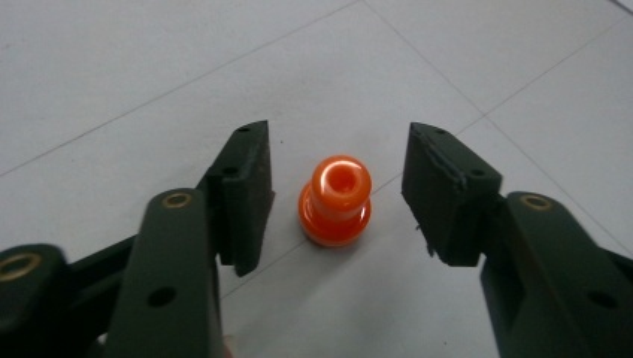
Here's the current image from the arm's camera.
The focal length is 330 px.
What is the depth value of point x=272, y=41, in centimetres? 16 centimetres
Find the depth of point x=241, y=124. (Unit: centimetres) 14 centimetres
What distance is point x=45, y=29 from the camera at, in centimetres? 16 centimetres
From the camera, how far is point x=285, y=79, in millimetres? 152 millimetres
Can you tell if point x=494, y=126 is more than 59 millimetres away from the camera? yes
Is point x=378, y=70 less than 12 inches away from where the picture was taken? yes
